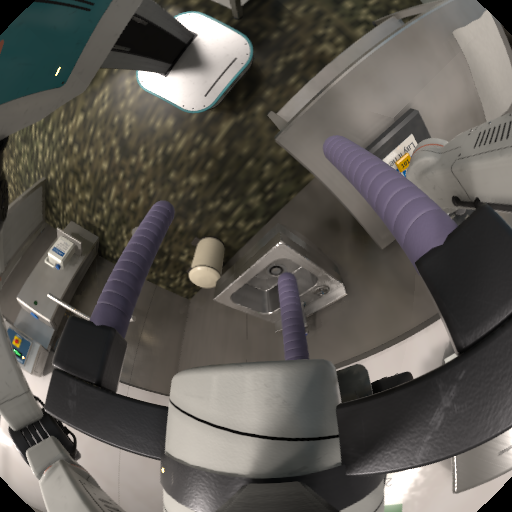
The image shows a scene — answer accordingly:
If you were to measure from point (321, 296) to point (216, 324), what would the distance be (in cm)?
97.6

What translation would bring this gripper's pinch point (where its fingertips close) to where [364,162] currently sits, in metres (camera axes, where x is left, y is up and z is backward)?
(-0.037, 0.007, 0.076)

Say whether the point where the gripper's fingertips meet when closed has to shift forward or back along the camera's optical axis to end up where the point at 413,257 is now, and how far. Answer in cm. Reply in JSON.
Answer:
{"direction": "back", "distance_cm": 9.8}

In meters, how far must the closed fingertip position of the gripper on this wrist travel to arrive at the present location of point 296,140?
0.374

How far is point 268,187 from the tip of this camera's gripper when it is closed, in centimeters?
133.1

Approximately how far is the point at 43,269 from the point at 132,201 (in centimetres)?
103.7

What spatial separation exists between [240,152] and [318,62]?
78.6 centimetres

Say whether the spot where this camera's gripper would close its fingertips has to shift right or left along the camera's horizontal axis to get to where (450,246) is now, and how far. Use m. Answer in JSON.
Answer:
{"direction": "right", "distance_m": 0.038}

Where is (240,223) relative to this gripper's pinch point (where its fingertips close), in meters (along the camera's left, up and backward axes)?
(0.127, 0.230, -1.463)

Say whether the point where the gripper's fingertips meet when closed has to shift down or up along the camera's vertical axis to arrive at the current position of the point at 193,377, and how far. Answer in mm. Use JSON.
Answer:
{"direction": "down", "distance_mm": 57}

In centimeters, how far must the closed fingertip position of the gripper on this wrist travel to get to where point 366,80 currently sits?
46.8

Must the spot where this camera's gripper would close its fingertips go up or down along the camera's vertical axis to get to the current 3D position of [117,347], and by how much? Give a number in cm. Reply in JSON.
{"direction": "down", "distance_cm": 6.2}

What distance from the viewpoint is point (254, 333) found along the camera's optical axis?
108.2 cm

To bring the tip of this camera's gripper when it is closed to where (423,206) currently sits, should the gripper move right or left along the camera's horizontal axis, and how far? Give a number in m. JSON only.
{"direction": "right", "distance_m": 0.039}

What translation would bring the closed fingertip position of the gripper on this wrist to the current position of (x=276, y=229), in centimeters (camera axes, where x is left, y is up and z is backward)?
(-6.3, 5.8, -51.8)

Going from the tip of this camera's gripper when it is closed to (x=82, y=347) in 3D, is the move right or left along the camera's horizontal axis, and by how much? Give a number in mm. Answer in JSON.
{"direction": "left", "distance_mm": 65}

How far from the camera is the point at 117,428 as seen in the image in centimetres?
3.3

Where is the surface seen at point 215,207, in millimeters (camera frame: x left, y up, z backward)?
(307, 367, -1492)

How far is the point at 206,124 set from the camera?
1.056m

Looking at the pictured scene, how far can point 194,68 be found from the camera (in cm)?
63.4
